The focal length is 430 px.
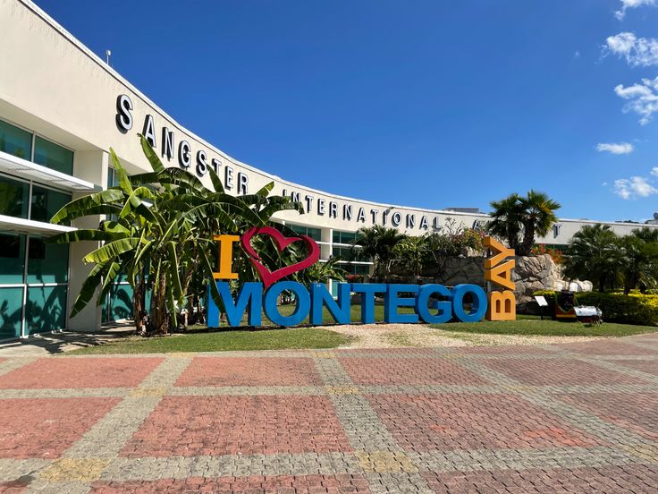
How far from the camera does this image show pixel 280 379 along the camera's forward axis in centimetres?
871

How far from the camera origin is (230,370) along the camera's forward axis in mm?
9383

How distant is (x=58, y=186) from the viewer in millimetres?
14055

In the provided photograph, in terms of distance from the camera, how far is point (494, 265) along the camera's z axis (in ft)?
66.3

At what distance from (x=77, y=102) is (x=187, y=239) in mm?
5381

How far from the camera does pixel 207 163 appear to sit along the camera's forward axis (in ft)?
72.7

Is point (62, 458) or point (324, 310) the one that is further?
point (324, 310)

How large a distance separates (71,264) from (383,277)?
23.7 metres

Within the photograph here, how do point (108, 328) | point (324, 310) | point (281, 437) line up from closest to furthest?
point (281, 437) → point (108, 328) → point (324, 310)

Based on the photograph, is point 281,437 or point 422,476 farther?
point 281,437

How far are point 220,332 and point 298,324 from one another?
2.92 m

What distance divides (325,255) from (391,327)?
21.8 m

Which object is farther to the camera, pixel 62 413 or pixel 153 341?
pixel 153 341

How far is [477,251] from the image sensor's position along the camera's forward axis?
31.9 m

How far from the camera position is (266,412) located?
6.77 metres

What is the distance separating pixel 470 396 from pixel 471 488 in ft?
11.3

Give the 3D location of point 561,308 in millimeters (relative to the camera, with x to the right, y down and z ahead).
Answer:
(11198, 2945, 20750)

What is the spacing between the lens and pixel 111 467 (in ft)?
15.8

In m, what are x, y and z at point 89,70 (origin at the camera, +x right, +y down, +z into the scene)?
(-7.75, -5.72, 13.98)

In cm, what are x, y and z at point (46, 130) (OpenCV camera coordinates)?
(-848, -351, 1297)

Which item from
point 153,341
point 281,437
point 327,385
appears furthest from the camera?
point 153,341

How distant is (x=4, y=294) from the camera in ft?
40.5

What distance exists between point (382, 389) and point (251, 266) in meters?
9.59
